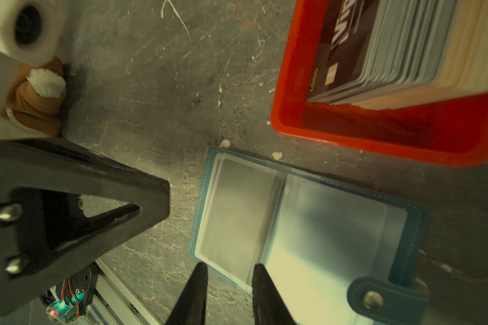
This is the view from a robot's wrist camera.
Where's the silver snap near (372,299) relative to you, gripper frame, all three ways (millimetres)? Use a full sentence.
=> To bring the fingertips to the silver snap near (372,299), the gripper must move 76 millimeters right, 19 millimeters down and 2 millimeters back.
